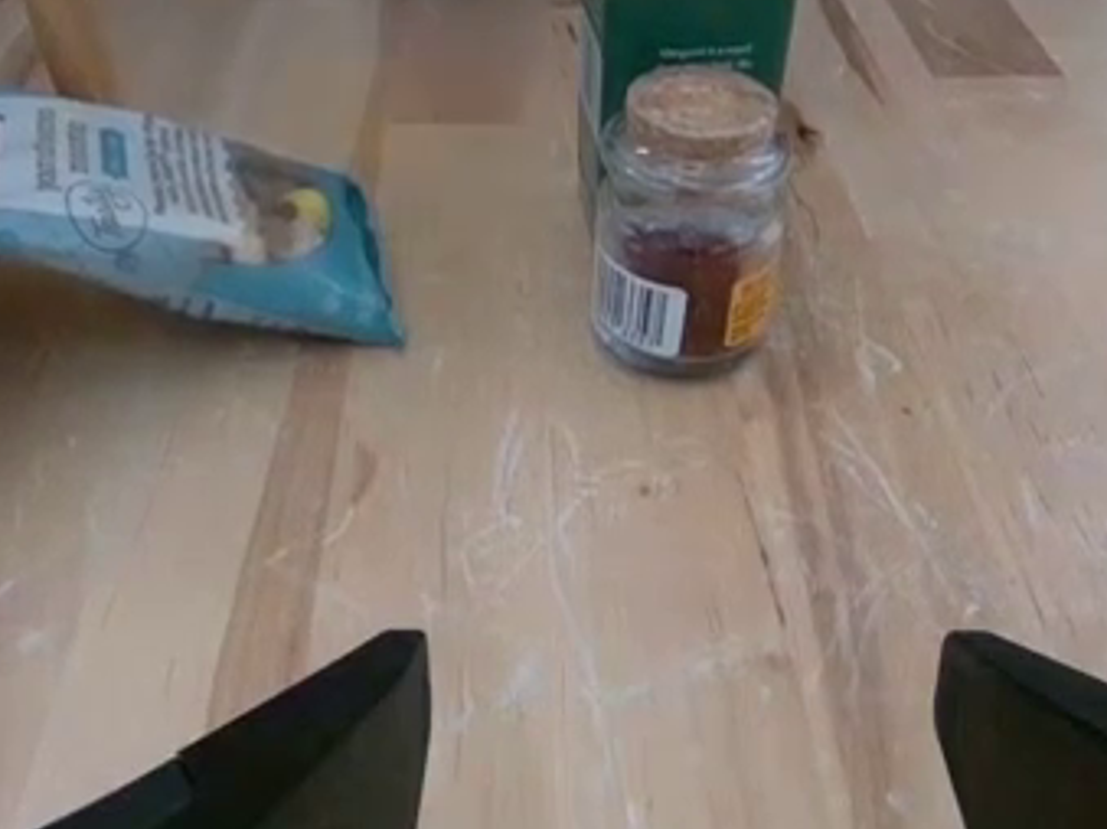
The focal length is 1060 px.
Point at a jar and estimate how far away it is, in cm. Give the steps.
Position in the image: (697, 148)
Edge pixels: (677, 374), (702, 65)
Size in pixels = √((702 - 677)² + (374 - 65)²) = 310 px
True size ≈ 6.5 cm
Depth = focal length × true size / size in pixels = 1060 × 6.5 / 310 = 22.2 cm
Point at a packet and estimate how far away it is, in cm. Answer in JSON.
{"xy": [86, 190], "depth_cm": 21.5}
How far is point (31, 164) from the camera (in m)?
0.217
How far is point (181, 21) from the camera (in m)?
0.379
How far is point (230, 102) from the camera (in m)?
0.337
